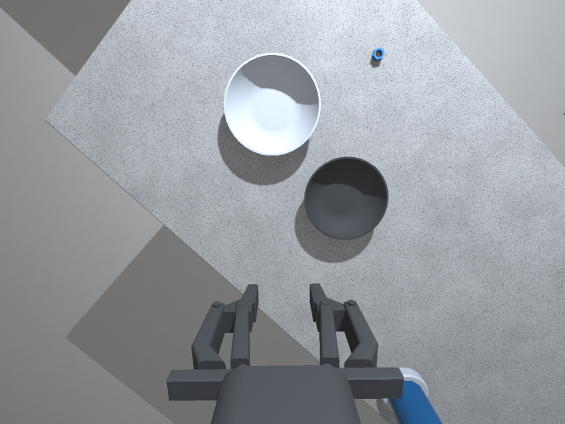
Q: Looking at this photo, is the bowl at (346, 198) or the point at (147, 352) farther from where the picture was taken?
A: the point at (147, 352)
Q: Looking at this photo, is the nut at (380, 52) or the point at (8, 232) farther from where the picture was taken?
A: the point at (8, 232)
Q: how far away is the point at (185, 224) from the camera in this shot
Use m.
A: 0.469 metres
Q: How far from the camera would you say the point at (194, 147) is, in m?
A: 0.444 metres
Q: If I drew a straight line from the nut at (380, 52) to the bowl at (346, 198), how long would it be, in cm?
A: 23.8 centimetres
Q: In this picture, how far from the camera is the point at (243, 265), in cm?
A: 47.9 centimetres
